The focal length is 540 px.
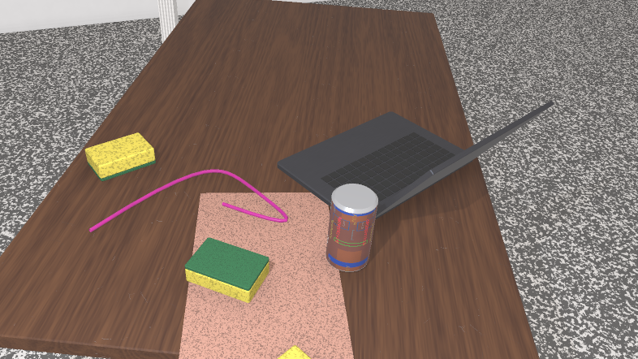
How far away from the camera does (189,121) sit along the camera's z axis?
112.4 cm

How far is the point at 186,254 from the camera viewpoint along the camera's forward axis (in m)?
0.816

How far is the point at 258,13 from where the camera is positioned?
165.5 cm

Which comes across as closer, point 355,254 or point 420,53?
point 355,254

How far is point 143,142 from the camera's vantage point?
0.989 meters

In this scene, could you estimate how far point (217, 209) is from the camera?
0.901 metres

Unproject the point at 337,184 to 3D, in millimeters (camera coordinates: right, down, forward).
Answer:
(32, 9, 959)

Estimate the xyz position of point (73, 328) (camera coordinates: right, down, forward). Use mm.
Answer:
(-320, 194, 696)

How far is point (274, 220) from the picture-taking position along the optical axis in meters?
0.883

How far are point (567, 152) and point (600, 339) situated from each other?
1.127 m

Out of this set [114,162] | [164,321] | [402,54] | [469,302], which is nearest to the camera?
[164,321]

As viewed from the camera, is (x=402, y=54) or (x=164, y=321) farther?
(x=402, y=54)

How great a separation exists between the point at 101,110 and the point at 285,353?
2.289m

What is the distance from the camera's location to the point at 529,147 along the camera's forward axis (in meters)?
2.603

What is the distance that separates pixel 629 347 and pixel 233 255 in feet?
4.871

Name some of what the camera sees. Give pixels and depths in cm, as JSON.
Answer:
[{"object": "can", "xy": [351, 227], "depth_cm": 74.9}, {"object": "laptop", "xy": [386, 159], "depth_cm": 103.3}, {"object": "sponge", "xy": [120, 156], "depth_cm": 95.0}]

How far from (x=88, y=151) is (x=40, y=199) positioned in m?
1.304

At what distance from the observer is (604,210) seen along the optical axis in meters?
2.242
